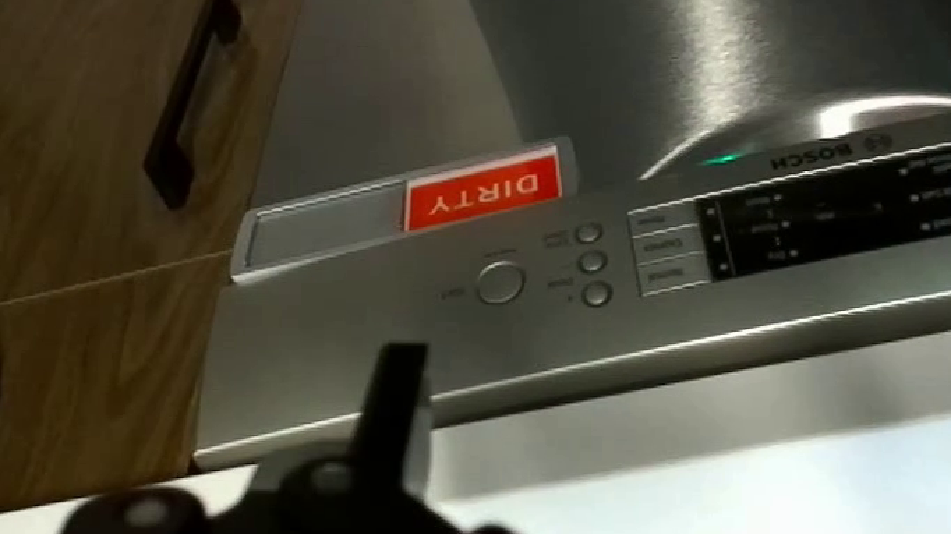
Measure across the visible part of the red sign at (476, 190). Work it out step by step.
True span ≈ 7.8 cm
Endpoints: (405, 207), (558, 171)
Apparent span = sqrt((558 - 405)^2 + (207 - 171)^2) = 157 px
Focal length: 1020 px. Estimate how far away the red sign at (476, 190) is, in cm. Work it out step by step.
Distance = focal length * true span / apparent span = 1020 * 7.8 / 157 = 50.7 cm
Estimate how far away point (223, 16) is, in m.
0.743
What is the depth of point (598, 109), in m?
0.529
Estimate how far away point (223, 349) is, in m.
0.476
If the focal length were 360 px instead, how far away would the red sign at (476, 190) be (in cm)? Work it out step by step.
Distance = focal length * true span / apparent span = 360 * 7.8 / 157 = 17.9 cm
